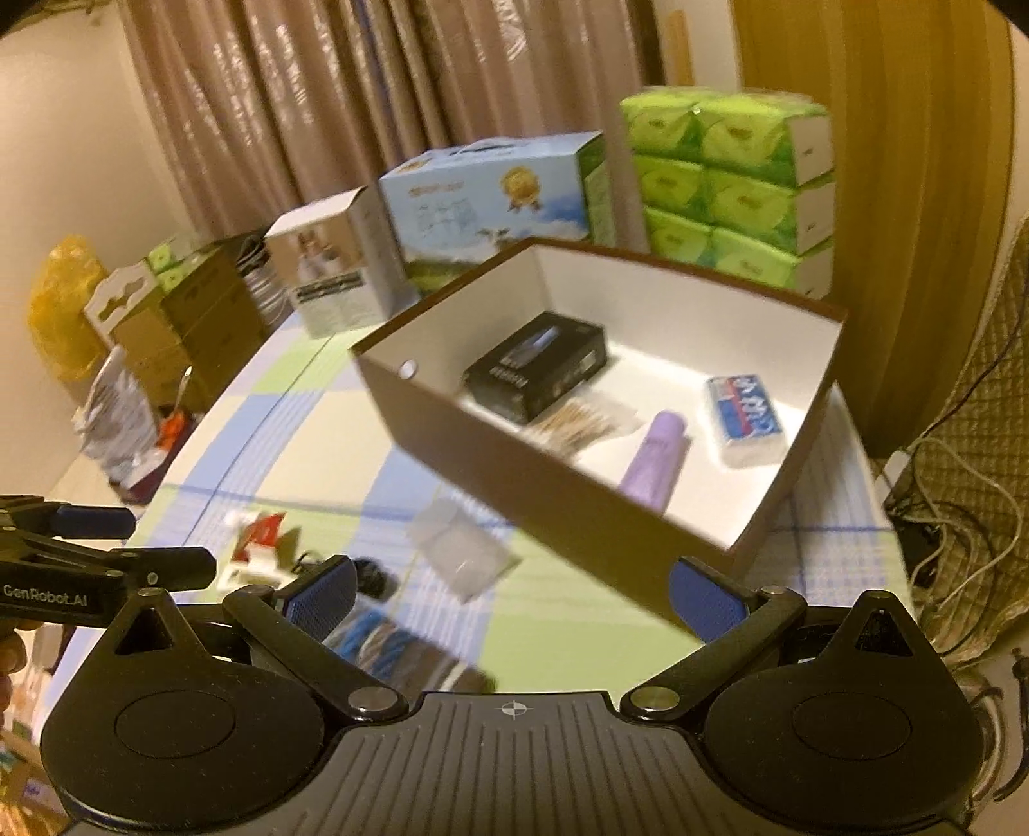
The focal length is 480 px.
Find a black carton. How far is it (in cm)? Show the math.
Location: (537, 364)
Opposite edges: (483, 406), (596, 324)
Span in the image = √((596 − 483)² + (406 − 324)²) = 140 px
True span ≈ 14.0 cm
Depth = focal length × true span ÷ span in the image = 480 × 14.0 ÷ 140 = 48.0 cm
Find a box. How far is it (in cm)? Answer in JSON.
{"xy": [514, 451], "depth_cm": 28.5}
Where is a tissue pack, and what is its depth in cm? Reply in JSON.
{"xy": [743, 412], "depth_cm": 36.4}
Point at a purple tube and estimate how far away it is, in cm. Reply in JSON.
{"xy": [656, 454], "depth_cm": 36.7}
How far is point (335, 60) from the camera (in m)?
1.043
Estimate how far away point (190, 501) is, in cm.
48.2
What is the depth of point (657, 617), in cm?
29.9
